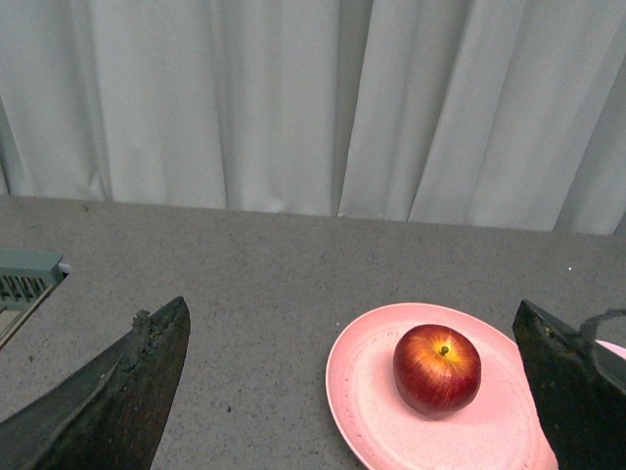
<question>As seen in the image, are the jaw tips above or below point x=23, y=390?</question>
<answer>above</answer>
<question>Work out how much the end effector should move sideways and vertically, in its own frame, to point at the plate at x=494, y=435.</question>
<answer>right by 0.160m and down by 0.270m</answer>
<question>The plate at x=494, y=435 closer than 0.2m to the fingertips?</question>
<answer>no</answer>
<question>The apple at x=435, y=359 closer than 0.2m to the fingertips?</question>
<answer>no</answer>
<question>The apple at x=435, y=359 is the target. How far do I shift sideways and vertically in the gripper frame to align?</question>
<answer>right by 0.100m and down by 0.198m</answer>
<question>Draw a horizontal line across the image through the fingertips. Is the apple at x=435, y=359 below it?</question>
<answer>yes</answer>
